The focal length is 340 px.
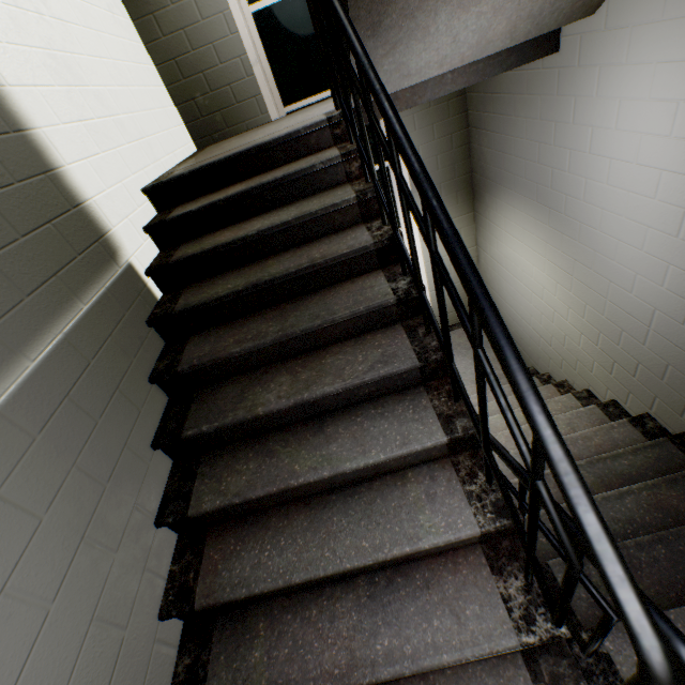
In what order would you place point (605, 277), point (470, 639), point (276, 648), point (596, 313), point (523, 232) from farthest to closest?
point (523, 232) → point (596, 313) → point (605, 277) → point (276, 648) → point (470, 639)

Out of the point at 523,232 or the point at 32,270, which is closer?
the point at 32,270

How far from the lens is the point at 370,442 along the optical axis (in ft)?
4.94

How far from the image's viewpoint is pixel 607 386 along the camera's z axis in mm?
3006

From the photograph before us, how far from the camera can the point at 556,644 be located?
1244 millimetres

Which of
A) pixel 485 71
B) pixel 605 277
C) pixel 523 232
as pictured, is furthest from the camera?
pixel 523 232

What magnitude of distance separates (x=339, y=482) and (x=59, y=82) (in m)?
2.57

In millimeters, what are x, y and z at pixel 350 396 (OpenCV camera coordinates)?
(39, 263, 1665)

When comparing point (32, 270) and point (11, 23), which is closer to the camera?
point (32, 270)

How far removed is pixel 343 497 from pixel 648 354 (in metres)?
2.43

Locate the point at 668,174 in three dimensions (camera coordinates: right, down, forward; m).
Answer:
(1.79, -0.92, 1.89)

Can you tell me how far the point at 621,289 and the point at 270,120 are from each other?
3.66 m

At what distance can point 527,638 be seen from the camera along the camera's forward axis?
45.4 inches

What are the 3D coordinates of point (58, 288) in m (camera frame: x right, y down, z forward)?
(-1.19, -0.23, 1.44)

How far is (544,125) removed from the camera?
273cm

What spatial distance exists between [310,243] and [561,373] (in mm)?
3172

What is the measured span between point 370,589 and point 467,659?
1.29 ft

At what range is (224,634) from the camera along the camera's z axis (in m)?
1.43

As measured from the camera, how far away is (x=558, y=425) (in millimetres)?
2941

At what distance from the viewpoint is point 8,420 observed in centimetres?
109

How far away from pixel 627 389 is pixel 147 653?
136 inches

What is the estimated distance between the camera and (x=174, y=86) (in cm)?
344

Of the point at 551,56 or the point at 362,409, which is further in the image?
the point at 551,56
